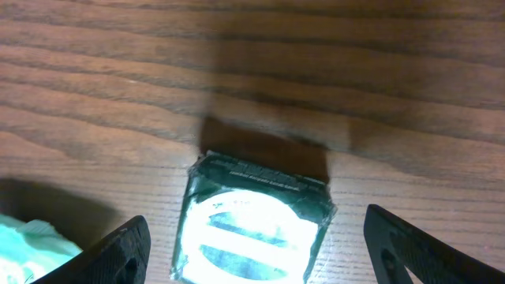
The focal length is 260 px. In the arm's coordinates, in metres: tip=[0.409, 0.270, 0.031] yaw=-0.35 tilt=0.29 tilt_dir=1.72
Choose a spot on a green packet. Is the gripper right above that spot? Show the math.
Green packet: at (258, 211)
Spot straight below the gripper: (253, 222)
Error right in the picture ≈ 0.001 m
Error up in the picture ≈ 0.005 m
Picture right, in the arm's axes = (cos(yaw), sin(yaw)) = (cos(-0.35), sin(-0.35)) = (0.939, -0.343)
Picture up, in the arm's axes = (-sin(yaw), cos(yaw)) = (0.343, 0.939)
Move = error right × picture right + error up × picture up = 0.001 × (0.939, -0.343) + 0.005 × (0.343, 0.939) = (0.003, 0.004) m
Target = tip + move = (0.409, 0.270) + (0.003, 0.004) = (0.412, 0.274) m
Distance to move = √(0.003² + 0.004²) = 0.005 m
Lined up (within 0.02 m)? 0.005 < 0.02, so yes
